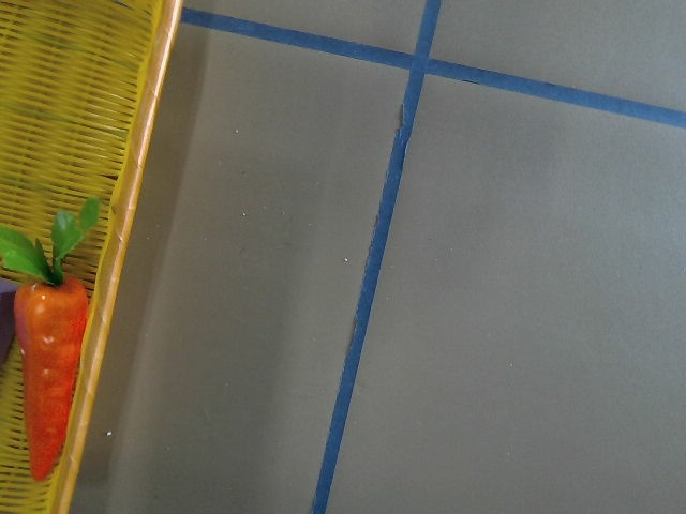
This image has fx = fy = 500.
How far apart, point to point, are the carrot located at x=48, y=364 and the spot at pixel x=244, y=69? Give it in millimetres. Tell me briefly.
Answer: Around 229 mm, point to point.
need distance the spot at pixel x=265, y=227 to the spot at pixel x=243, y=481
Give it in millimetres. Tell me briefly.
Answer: Looks like 183 mm.
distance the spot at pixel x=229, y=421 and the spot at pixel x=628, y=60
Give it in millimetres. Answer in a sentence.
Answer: I'd say 366 mm.
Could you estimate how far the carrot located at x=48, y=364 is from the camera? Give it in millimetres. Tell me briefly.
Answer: Estimated at 313 mm.
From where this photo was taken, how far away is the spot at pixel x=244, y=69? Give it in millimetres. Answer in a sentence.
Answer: The depth is 330 mm.
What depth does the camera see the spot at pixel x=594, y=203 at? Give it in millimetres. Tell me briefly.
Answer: 334 mm, roughly.
